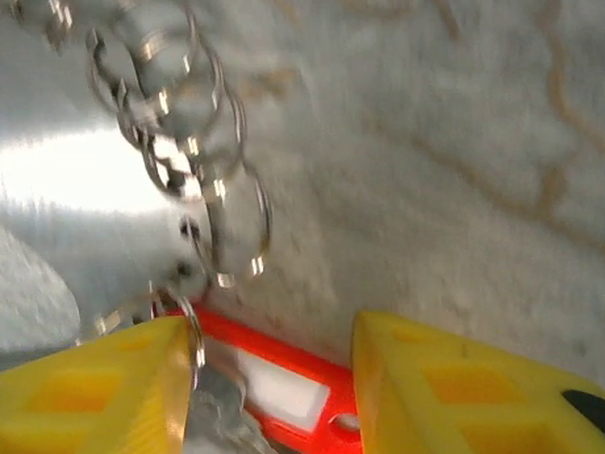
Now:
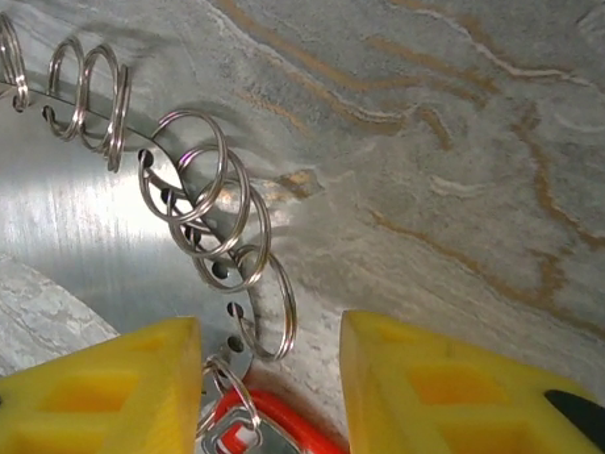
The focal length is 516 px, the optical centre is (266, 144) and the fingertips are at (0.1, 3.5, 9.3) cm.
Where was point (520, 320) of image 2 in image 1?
[513, 237]
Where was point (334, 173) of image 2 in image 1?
[322, 67]
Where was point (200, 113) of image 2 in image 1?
out of view
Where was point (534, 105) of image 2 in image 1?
out of view
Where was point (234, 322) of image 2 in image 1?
[188, 242]
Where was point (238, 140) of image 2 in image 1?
[210, 27]
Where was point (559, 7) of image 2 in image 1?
out of view
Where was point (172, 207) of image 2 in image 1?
[125, 105]
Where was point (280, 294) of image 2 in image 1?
[249, 213]
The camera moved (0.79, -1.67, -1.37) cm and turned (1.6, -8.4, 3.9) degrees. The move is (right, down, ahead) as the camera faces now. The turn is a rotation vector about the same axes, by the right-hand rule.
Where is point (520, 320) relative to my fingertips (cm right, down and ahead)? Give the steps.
Match in image 1: (513, 237)
Lens distortion: small
Without the rotation = (513, 237) rotated by (-1.6, 8.4, -3.9) degrees = (623, 240)
Parallax in x = 623 - 520 = 103 px
Pixels from centre = 623 - 266 = 357 px
Depth = (focal length × move right - pixels from centre × move ahead) / parallax = (516 × 0.79 - 357 × (-1.37)) / 103 = (407.64 - (-489.09)) / 103 = 896.73 / 103 = 8.7 cm
Right of the camera = (x - centre x) × depth / focal length = (520 - 266) × 8.7 / 516 = 4.3 cm
Down from the camera = (y - centre y) × depth / focal length = (320 - 144) × 8.7 / 516 = 3.0 cm
Offset = (right, down, depth) - fingertips = (4.3, 3.0, 8.7) - (0.1, 3.5, 9.3) = (4.2, -0.5, -0.6) cm
Between the fingers? maybe
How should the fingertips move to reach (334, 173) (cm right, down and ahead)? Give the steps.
Match in image 1: (322, 67)
Lens distortion: small
Without the rotation = (322, 67) rotated by (-1.6, 8.4, -3.9) degrees = (395, 74)
Parallax in y = 74 - 173 = -99 px
Pixels from centre = 74 - 144 = -70 px
Depth = (focal length × move down - pixels from centre × move ahead) / parallax = (516 × (-1.67) - (-70) × (-1.37)) / (-99) = (-861.72 - 95.9) / (-99) = -957.62 / (-99) = 9.7 cm
Right of the camera = (x - centre x) × depth / focal length = (334 - 266) × 9.7 / 516 = 1.3 cm
Down from the camera = (y - centre y) × depth / focal length = (173 - 144) × 9.7 / 516 = 0.5 cm
Offset = (right, down, depth) - fingertips = (1.3, 0.5, 9.7) - (0.1, 3.5, 9.3) = (1.2, -3.0, 0.4) cm
Between the fingers? no
